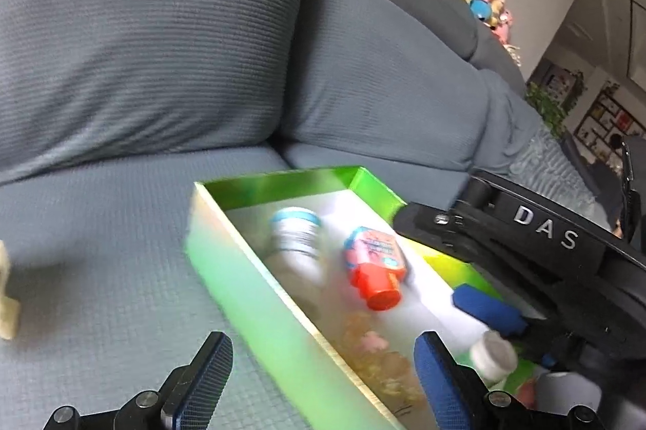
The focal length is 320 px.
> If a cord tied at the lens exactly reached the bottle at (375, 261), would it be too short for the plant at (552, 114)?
yes
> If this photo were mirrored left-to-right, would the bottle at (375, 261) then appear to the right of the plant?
yes
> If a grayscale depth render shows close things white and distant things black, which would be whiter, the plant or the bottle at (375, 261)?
the bottle
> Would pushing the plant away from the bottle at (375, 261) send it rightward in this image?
yes
